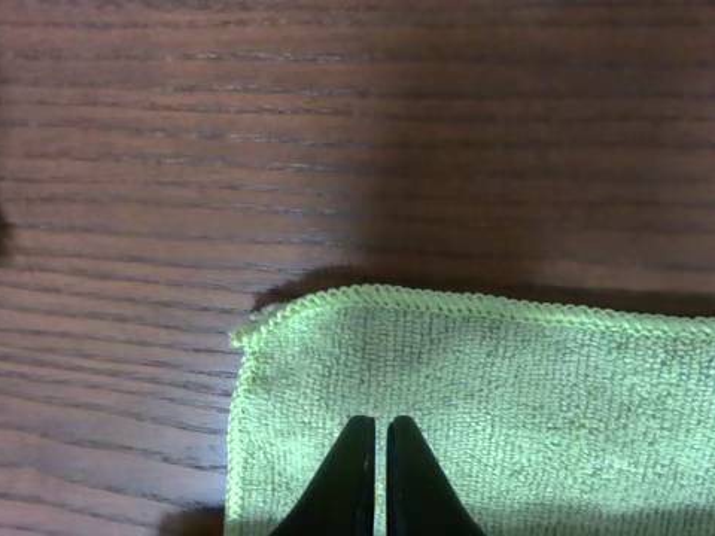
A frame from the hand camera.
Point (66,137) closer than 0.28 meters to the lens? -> Yes
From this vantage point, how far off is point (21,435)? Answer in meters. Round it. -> 0.14 meters
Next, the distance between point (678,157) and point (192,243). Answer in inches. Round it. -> 5 inches
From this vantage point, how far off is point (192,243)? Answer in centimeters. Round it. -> 12 centimeters
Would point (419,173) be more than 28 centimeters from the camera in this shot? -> No
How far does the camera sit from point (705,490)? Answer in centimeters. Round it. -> 11 centimeters
